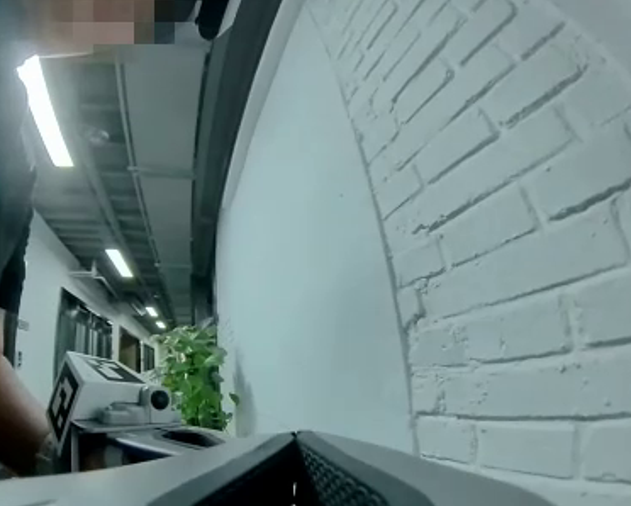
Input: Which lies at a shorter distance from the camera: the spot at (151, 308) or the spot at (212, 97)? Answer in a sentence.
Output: I'd say the spot at (212, 97).
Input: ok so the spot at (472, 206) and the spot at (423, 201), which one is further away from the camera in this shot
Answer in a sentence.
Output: That's the spot at (423, 201).
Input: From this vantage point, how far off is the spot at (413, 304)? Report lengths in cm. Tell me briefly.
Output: 35.8 cm.
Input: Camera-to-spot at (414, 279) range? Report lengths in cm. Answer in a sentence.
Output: It's roughly 36.3 cm from the lens.
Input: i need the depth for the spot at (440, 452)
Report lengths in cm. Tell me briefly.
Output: Around 26.2 cm.
